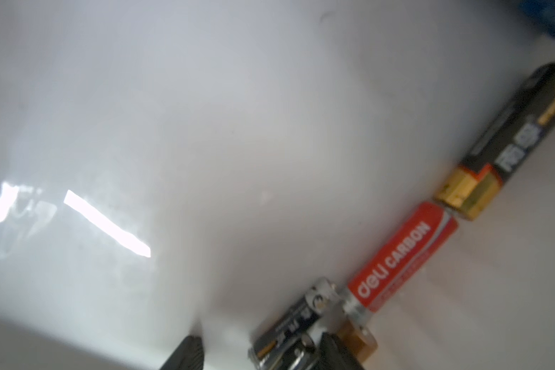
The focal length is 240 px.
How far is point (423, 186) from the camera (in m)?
0.086
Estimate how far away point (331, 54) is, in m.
0.066
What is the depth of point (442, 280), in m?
0.107
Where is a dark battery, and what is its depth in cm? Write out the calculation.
Location: (320, 299)
Edges: (253, 363), (334, 284)
Size in the image = √((334 − 253)² + (363 − 284)²) = 113 px
Real size ≈ 4.4 cm
Distance = focal length × real size / size in the image = 240 × 4.4 / 113 = 9.3 cm
